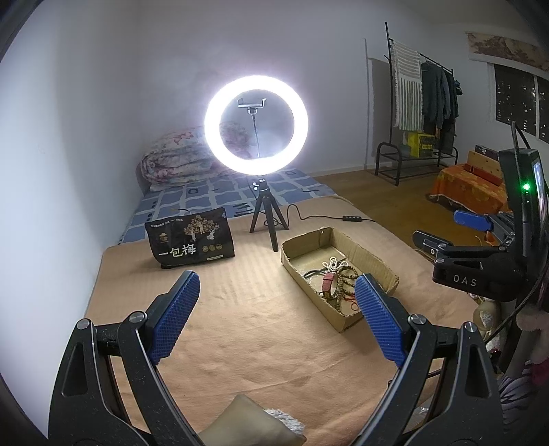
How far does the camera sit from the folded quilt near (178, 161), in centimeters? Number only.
114.3
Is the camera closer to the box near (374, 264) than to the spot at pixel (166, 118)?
Yes
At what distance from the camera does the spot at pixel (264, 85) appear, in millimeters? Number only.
433
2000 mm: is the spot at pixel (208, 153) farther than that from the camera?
No
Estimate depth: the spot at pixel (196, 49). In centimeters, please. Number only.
115.7
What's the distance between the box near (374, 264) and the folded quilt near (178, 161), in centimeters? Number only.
115.4
